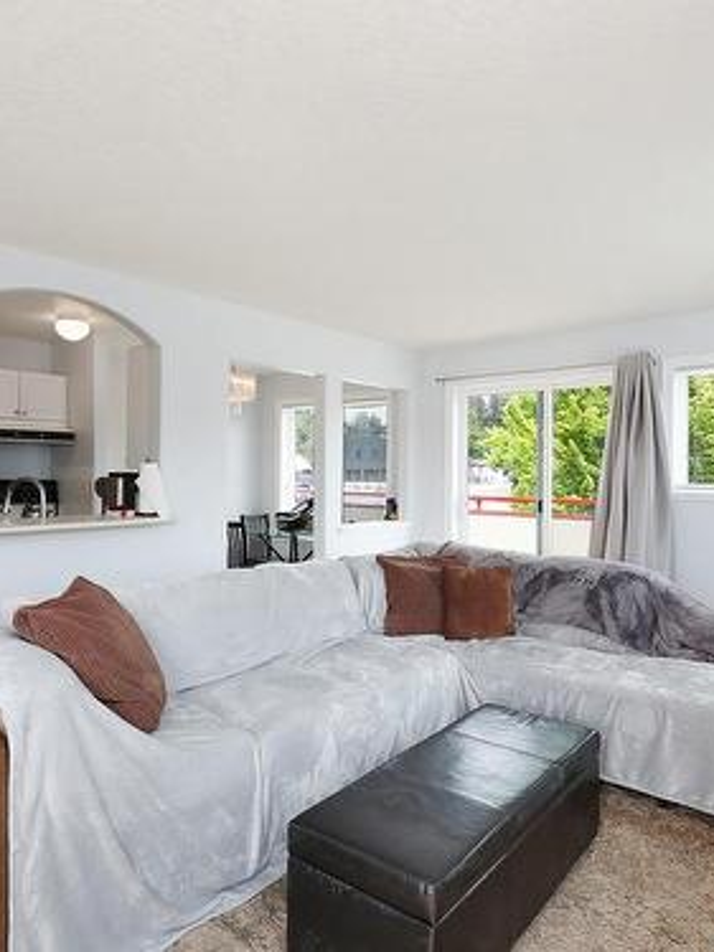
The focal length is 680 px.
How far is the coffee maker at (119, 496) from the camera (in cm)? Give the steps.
Edges: (121, 470), (121, 516)
Actual size ≈ 26.0 cm
Apparent size = 516 - 470 = 46 px
Distance from the camera = focal length × actual size / apparent size = 680 × 26.0 / 46 = 384.3 cm
